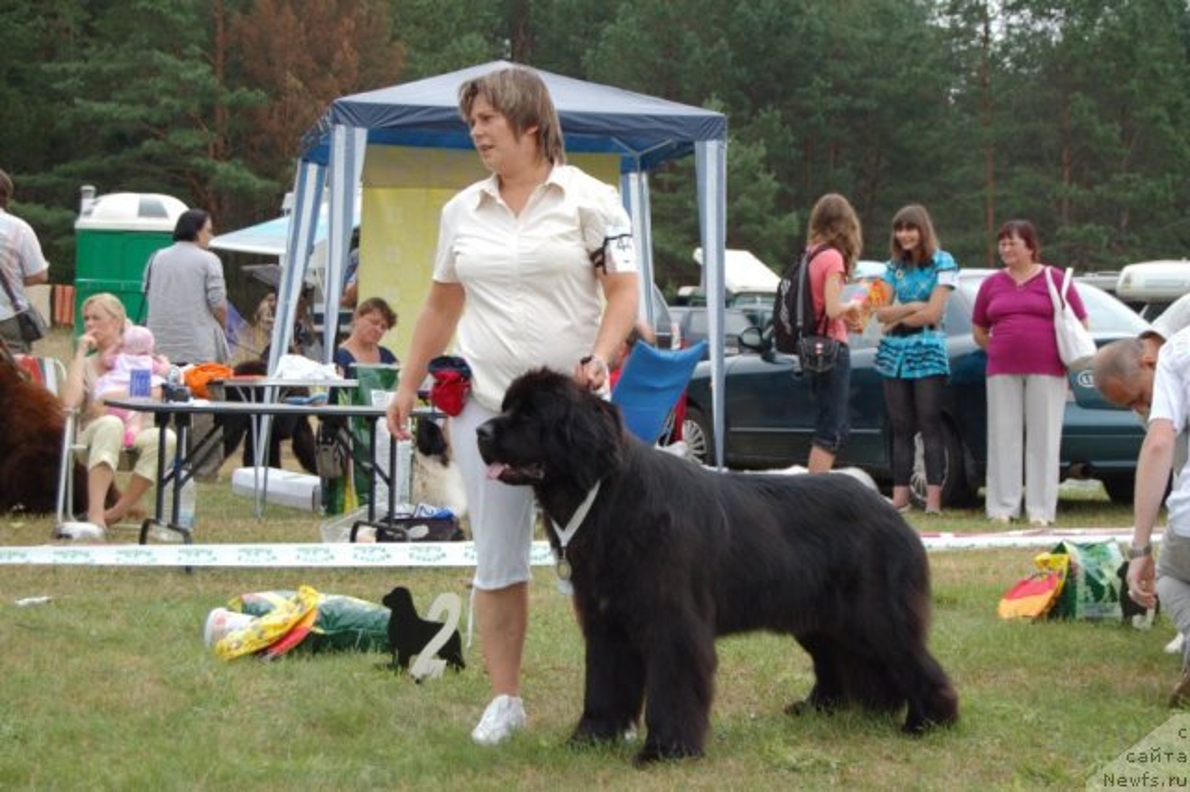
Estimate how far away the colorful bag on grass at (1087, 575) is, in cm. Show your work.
Edge pixels: (1087, 542), (1087, 620)
Actual size: about 30.9 cm
Size in pixels = 620 - 542 = 78 px
Focal length: about 1630 px
Depth = focal length * actual size / size in pixels = 1630 * 30.9 / 78 = 645.7 cm
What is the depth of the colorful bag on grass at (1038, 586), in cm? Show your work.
Edge pixels: (1066, 553), (1008, 620)
Actual size: about 35.7 cm
Size in pixels = sqrt((1066 - 1008)^2 + (620 - 553)^2) = 89 px
Depth = focal length * actual size / size in pixels = 1630 * 35.7 / 89 = 653.8 cm
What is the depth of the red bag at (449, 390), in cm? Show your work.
Edge pixels: (449, 355), (449, 417)
Actual size: about 17.2 cm
Size in pixels = 417 - 355 = 62 px
Depth = focal length * actual size / size in pixels = 1630 * 17.2 / 62 = 452.2 cm
